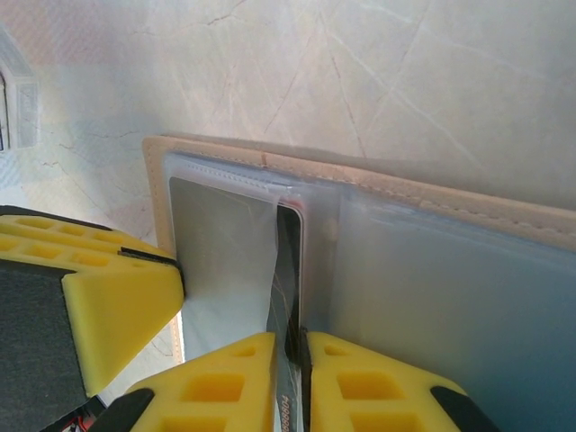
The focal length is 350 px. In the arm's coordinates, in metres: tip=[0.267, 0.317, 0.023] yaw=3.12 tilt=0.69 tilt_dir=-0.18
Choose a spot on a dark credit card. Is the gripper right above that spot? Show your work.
Dark credit card: at (290, 260)
Spot straight below the gripper: (301, 340)
Gap right in the image ≈ -0.005 m
Gap up in the image ≈ 0.021 m
Image right, in the arm's axes = (cos(yaw), sin(yaw)) = (cos(3.12), sin(3.12)) = (-1.000, 0.022)
Image up, in the arm's axes = (-sin(yaw), cos(yaw)) = (-0.022, -1.000)
Move = gap right · image right + gap up · image up = -0.005 · (-1.000, 0.022) + 0.021 · (-0.022, -1.000) = (0.005, -0.021) m
Target = tip + move = (0.267, 0.317) + (0.005, -0.021) = (0.272, 0.296) m
Length of the move = √(0.005² + (-0.021)²) = 0.022 m
Lined up (within 0.02 m)? 0.022 ≥ 0.02, so no
